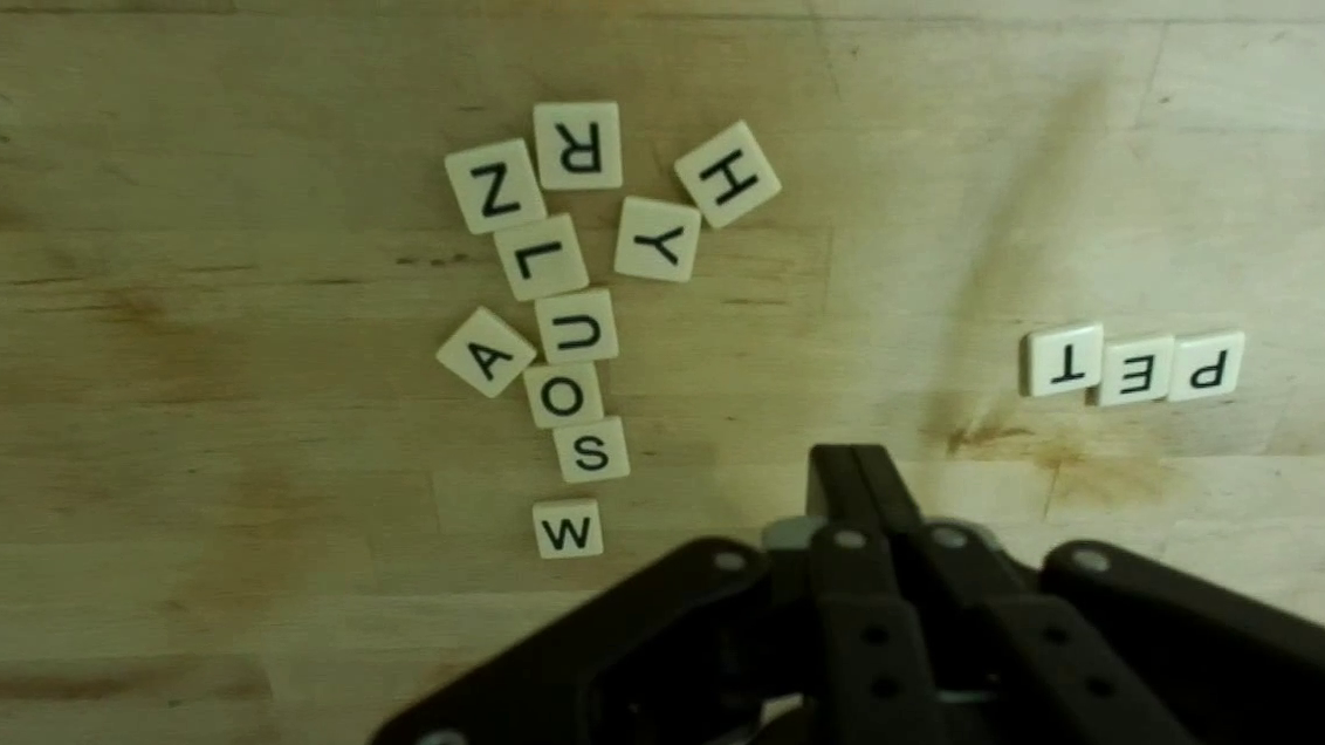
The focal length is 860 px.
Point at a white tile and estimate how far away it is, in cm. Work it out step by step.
Location: (726, 173)
Opposite edges: (693, 198), (764, 154)
Apparent span = sqrt((764 - 693)^2 + (198 - 154)^2) = 84 px
Actual span ≈ 1.9 cm
Depth = focal length * actual span / apparent span = 860 * 1.9 / 84 = 19.5 cm
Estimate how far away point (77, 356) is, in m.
0.218
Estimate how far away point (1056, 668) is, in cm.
9.1
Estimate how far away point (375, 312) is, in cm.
21.5
